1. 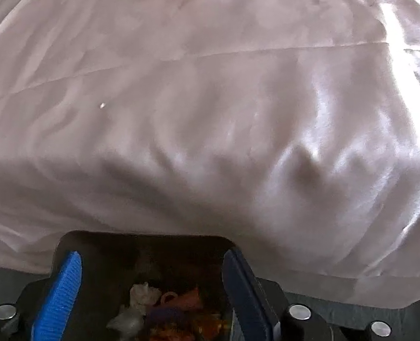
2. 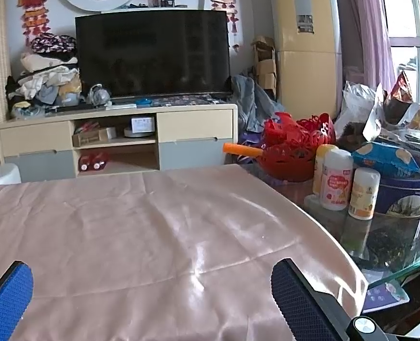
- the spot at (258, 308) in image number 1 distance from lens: 8.0 centimeters
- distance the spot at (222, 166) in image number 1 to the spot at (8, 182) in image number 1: 14.6 centimeters
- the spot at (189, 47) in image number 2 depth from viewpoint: 198.1 centimeters
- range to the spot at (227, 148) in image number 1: 14.1 centimeters
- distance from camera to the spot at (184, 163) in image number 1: 14.3 centimeters
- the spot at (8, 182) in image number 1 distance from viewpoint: 16.9 centimeters
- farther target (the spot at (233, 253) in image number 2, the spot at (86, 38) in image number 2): The spot at (86, 38) in image number 2
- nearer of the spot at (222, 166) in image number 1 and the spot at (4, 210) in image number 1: The spot at (222, 166) in image number 1
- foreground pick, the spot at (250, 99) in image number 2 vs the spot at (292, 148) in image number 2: The spot at (292, 148) in image number 2
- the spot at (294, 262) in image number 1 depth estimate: 24.1 centimeters
